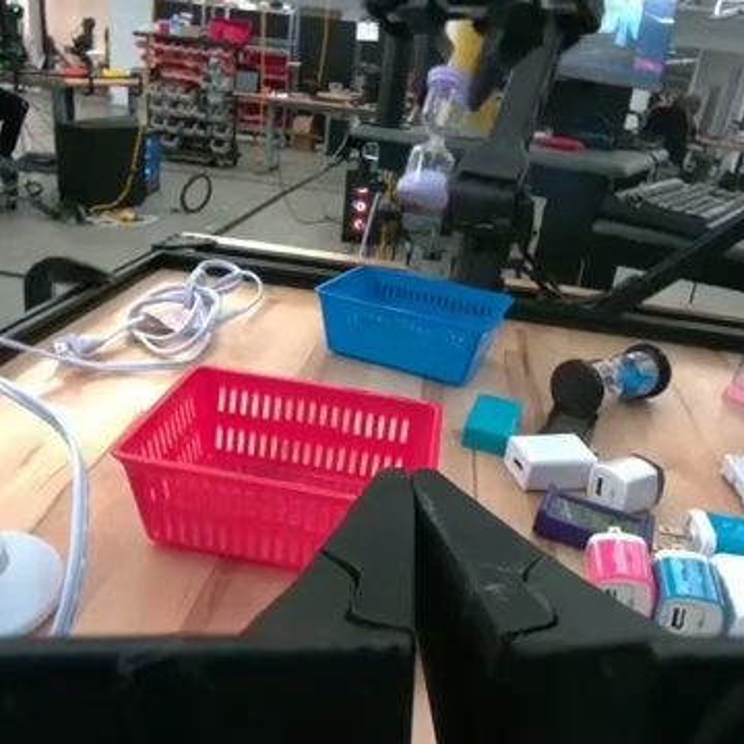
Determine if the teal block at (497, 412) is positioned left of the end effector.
No.
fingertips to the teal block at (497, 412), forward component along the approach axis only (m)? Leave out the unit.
0.351
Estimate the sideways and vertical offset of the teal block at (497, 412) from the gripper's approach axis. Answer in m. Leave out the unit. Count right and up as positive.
[0.092, -0.133]
